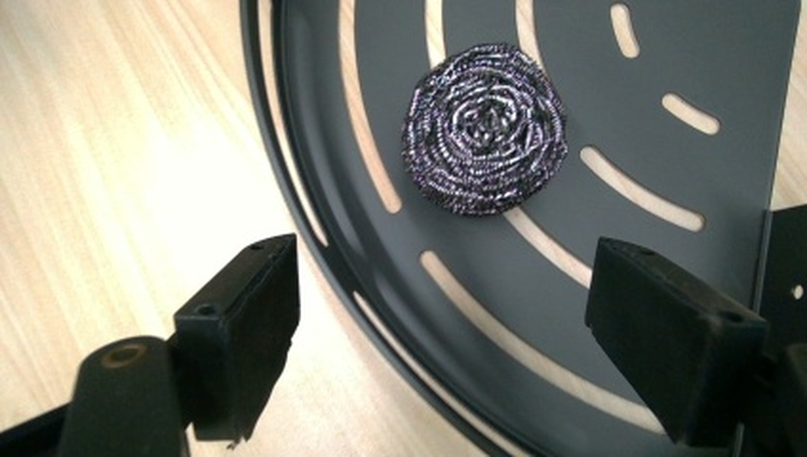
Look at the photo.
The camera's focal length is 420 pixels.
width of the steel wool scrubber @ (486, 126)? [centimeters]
5.7 cm
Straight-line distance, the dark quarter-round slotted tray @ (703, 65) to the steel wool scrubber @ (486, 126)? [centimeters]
11.0 cm
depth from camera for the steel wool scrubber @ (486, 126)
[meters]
0.139 m
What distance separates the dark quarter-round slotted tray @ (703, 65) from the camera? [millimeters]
173 mm
